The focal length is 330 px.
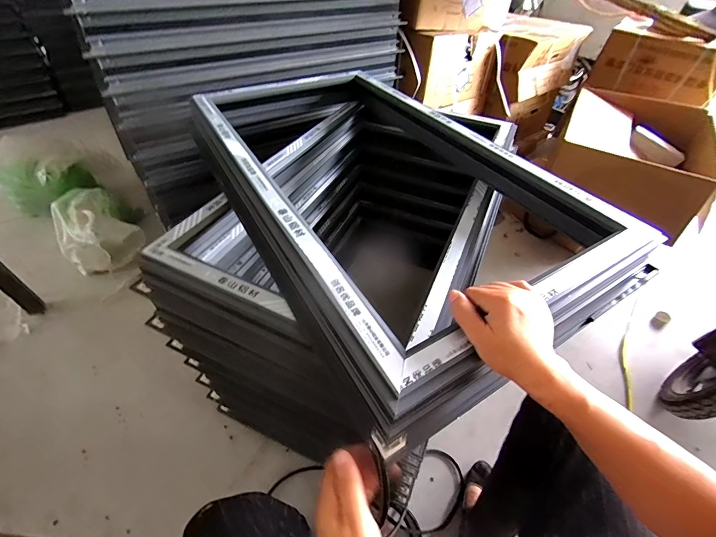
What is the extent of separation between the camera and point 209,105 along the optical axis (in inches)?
29.43

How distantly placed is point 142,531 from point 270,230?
82.5cm

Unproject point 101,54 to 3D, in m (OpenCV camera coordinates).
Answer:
(-0.582, -0.486, 0.748)

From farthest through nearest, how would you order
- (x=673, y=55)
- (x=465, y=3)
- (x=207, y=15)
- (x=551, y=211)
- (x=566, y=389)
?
(x=673, y=55)
(x=465, y=3)
(x=207, y=15)
(x=551, y=211)
(x=566, y=389)

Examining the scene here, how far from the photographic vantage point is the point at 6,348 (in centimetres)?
108.7

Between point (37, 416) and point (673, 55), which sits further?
point (673, 55)

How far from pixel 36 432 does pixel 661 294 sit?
2039 mm

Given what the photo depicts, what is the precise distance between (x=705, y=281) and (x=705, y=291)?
3.4 centimetres

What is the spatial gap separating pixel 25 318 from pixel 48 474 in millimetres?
599

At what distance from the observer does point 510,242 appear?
5.061ft

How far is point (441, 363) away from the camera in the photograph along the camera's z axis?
1.083 ft

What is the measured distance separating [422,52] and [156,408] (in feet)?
4.694

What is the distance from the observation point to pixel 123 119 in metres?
0.842

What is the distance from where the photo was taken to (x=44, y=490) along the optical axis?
81.4 centimetres

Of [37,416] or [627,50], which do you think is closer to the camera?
[37,416]

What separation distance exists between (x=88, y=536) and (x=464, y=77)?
1854mm

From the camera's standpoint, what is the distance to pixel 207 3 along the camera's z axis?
0.982 metres

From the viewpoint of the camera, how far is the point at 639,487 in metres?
0.303

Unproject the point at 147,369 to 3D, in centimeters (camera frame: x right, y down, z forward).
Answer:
(-66.5, 31.7, 104.1)

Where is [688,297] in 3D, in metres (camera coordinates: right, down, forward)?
(1.166, 0.102, 1.167)

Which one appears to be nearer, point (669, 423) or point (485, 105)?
point (669, 423)

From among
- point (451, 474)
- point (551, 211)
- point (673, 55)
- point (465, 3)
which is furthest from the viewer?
point (673, 55)

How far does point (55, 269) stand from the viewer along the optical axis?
4.360 ft
